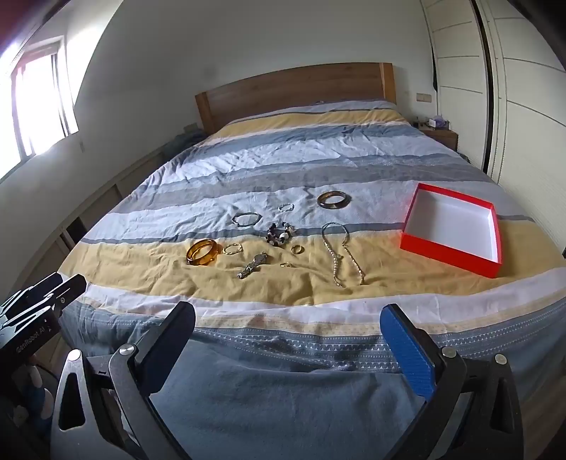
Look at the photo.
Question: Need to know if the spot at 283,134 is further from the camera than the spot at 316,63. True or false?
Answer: False

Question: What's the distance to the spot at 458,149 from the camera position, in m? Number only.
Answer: 1.34

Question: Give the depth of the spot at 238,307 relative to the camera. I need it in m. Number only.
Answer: 0.33

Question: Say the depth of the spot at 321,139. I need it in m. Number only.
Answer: 1.01

